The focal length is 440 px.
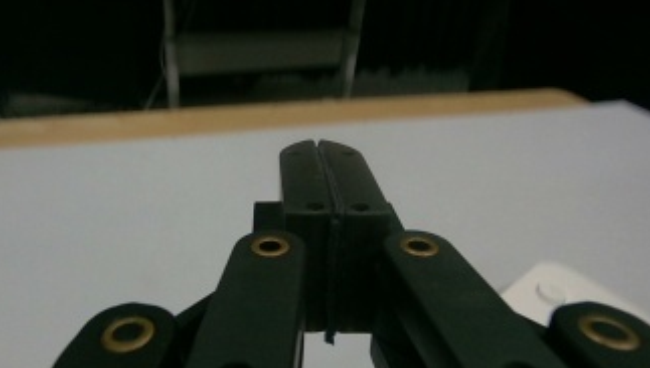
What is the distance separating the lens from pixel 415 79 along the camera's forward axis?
268.7 cm

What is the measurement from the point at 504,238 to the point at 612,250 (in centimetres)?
8.4

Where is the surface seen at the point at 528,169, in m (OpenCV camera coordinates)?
(0.198, -0.013, 0.449)

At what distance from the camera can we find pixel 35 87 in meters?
1.780

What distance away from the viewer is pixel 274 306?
6.2cm

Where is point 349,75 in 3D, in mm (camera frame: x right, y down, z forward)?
(105, -495, 2033)

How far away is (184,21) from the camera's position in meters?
2.056

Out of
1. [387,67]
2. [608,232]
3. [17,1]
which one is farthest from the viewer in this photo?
[387,67]

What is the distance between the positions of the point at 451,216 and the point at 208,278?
20.2 centimetres

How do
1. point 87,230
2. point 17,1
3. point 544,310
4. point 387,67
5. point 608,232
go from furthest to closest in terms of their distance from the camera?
point 387,67
point 17,1
point 608,232
point 87,230
point 544,310

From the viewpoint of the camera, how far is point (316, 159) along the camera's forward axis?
0.111 meters

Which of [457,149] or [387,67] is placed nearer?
[457,149]

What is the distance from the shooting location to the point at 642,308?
300 mm

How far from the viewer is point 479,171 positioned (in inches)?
17.05

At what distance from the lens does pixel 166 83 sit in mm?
1896

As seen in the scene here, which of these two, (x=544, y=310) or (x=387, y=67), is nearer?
(x=544, y=310)

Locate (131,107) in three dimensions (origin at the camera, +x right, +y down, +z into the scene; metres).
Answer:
(-0.895, -0.355, 1.960)

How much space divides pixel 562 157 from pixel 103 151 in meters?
0.459

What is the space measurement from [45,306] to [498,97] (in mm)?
626

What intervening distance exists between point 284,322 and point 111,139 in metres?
0.434

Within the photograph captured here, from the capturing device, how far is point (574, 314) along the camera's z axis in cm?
6.6

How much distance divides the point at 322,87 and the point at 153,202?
1.940m

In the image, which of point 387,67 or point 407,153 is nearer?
point 407,153
